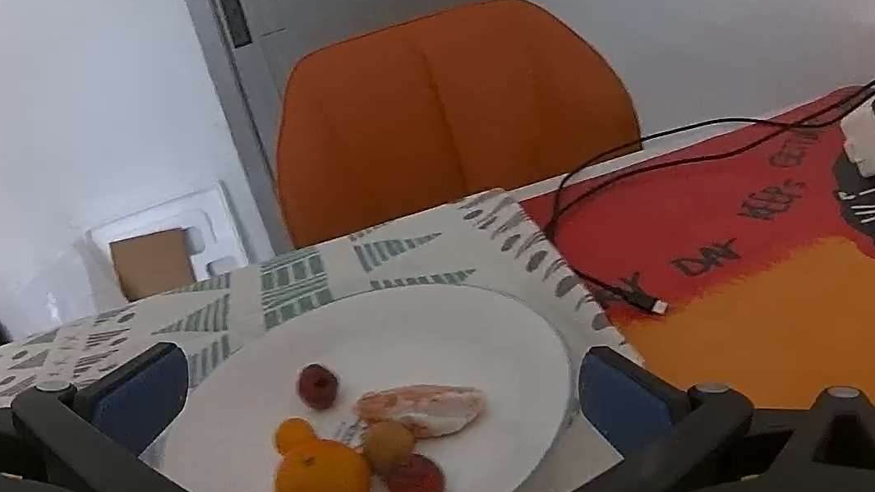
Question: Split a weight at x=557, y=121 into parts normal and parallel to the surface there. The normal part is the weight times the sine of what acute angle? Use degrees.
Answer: 21

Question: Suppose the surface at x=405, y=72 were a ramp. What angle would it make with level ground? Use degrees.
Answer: 62

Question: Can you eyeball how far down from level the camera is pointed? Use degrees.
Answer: 26

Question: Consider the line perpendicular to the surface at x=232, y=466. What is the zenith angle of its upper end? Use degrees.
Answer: 34

